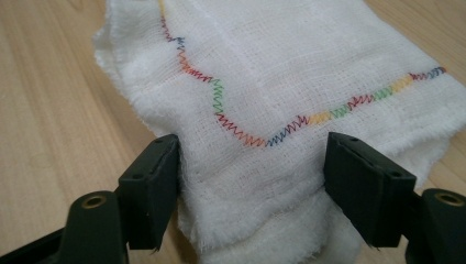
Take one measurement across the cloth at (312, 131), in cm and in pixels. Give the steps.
Actual span: about 12.6 cm
Opposite edges: (153, 131), (456, 131)
Span in pixels = 456 - 153 = 303 px
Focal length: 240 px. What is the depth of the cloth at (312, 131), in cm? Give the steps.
Depth = focal length * actual span / span in pixels = 240 * 12.6 / 303 = 10.0 cm
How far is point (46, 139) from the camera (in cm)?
11.0
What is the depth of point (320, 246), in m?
0.082
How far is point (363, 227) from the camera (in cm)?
6.9
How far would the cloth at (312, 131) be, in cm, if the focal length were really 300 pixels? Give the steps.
Depth = focal length * actual span / span in pixels = 300 * 12.6 / 303 = 12.5 cm
